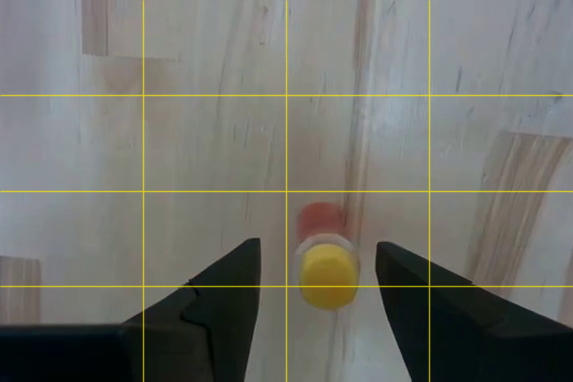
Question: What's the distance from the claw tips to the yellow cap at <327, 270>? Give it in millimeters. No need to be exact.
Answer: 20 millimeters

